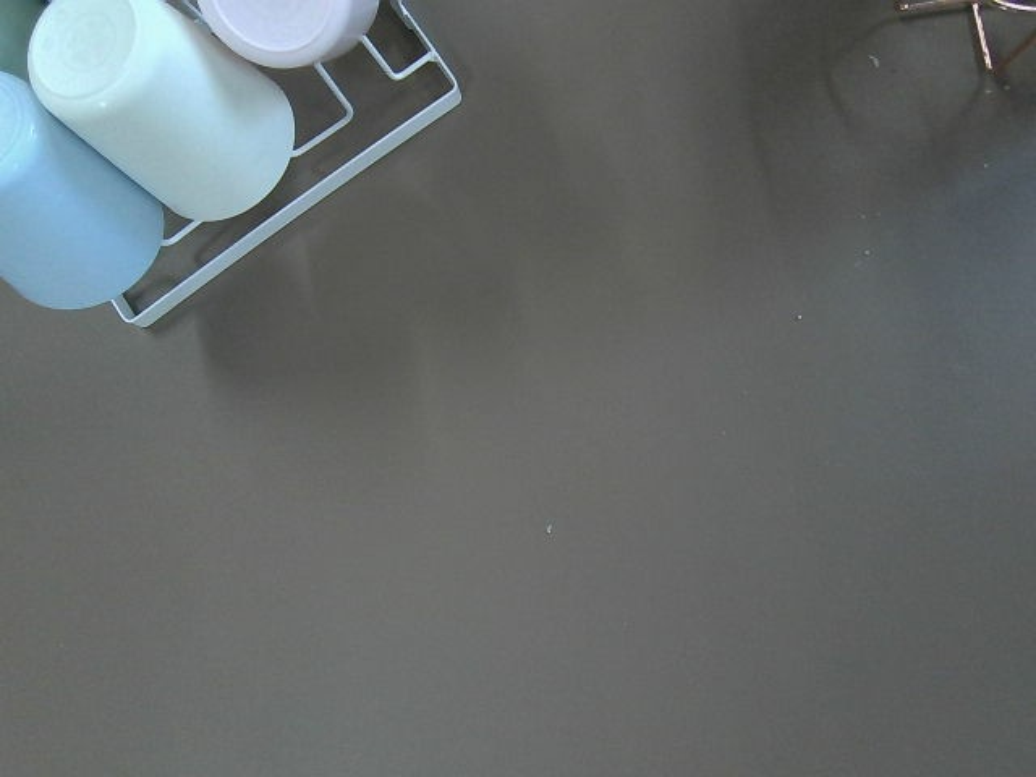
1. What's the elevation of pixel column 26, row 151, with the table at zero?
0.157m
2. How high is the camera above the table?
0.402m
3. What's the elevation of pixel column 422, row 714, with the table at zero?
0.000m
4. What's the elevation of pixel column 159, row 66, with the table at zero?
0.157m
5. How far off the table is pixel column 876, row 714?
0.000m
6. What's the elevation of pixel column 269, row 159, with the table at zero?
0.095m
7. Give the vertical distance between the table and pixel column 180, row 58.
0.151m
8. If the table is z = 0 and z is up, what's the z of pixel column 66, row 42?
0.163m
